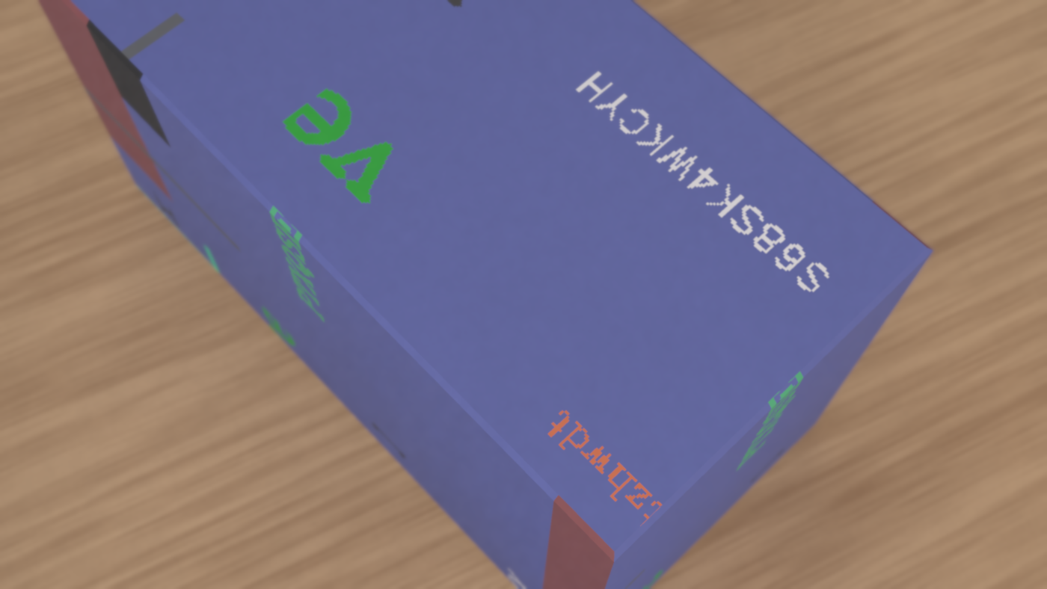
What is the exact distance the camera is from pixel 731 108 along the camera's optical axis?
0.184 meters

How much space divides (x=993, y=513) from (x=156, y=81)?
0.540 feet

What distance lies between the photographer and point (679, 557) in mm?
229

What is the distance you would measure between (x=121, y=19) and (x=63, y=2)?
10mm

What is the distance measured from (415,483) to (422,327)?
75mm

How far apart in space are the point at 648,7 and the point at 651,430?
14.4 centimetres

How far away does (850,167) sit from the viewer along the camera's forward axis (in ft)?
0.875

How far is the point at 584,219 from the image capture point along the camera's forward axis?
0.176 m

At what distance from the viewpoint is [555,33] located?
0.619 feet

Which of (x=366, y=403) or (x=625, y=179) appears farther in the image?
(x=366, y=403)

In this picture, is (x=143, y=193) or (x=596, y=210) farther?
(x=143, y=193)

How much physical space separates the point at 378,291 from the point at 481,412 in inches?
0.86

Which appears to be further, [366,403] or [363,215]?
[366,403]

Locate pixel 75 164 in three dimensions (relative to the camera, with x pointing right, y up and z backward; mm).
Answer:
(-92, 27, -265)

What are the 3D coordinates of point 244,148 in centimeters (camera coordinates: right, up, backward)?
(-3.9, 2.0, -18.0)

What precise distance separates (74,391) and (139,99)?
0.241ft

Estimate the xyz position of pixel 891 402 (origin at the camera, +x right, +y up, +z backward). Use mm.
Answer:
(70, -21, -245)

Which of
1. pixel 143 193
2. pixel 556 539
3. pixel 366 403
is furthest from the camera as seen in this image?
pixel 143 193

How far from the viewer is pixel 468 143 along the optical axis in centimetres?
18.1

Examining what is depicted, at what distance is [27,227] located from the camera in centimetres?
25.8

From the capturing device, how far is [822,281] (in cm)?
17.3

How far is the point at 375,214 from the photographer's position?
0.176 m

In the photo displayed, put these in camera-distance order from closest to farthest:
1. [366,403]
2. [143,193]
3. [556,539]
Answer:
[556,539], [366,403], [143,193]
